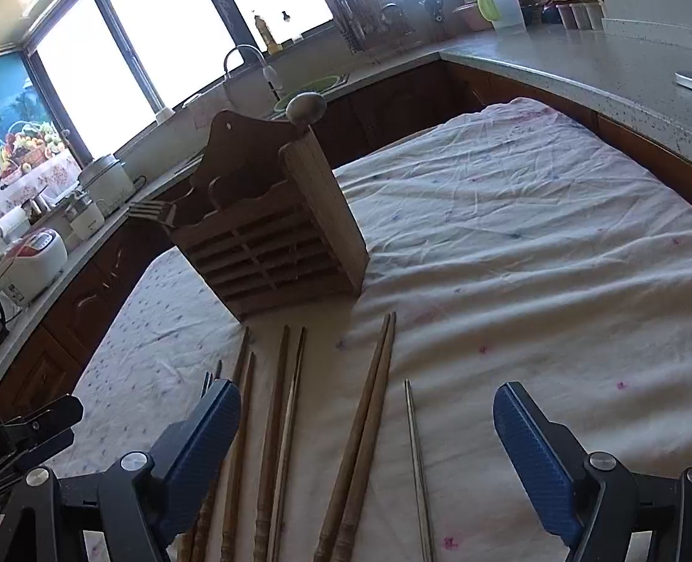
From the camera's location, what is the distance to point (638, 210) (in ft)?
0.773

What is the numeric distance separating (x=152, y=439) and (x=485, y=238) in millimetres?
346

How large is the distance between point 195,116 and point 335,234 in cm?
183.4

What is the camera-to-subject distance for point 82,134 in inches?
75.99

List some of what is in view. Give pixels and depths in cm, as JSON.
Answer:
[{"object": "slatted wooden utensil holder", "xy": [270, 242], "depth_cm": 30.4}, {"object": "lone thin metal chopstick", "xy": [420, 493], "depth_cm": 16.6}]

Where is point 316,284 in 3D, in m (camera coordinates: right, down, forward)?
(-0.025, 0.003, 0.324)

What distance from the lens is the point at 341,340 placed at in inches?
11.30

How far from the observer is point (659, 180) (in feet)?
0.829

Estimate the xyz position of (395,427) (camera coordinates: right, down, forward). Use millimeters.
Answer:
(28, 85, 207)

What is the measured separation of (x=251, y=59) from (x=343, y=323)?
1.791 metres

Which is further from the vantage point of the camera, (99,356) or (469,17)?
(469,17)

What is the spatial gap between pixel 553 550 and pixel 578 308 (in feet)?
0.478

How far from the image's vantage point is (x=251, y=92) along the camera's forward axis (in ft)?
5.482

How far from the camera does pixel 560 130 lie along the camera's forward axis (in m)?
0.395

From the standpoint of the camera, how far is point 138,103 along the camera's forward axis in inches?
72.97

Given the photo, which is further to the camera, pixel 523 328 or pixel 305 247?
pixel 305 247

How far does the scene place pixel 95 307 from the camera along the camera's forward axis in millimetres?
1165

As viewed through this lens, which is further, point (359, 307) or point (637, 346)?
point (359, 307)
